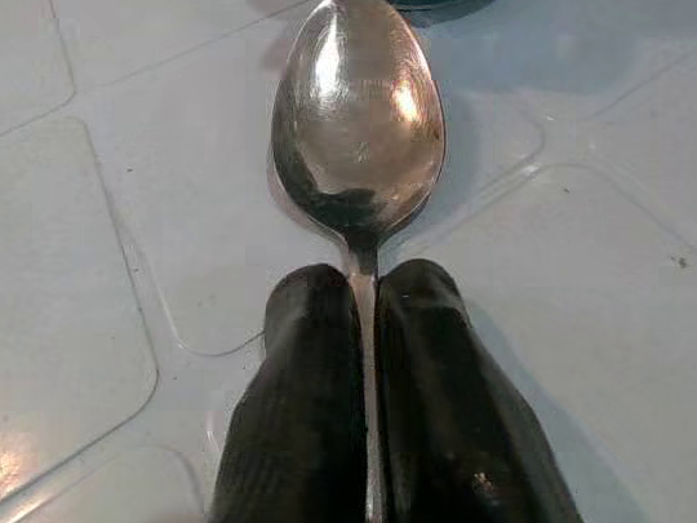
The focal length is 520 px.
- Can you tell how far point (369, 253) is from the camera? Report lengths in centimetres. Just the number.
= 12.1
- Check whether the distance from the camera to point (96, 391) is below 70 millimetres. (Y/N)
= N.
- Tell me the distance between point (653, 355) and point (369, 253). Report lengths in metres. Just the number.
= 0.060
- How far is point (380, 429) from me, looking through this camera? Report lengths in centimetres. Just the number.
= 8.7
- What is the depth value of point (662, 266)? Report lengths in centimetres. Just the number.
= 11.2
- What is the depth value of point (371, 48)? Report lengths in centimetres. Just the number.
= 12.3
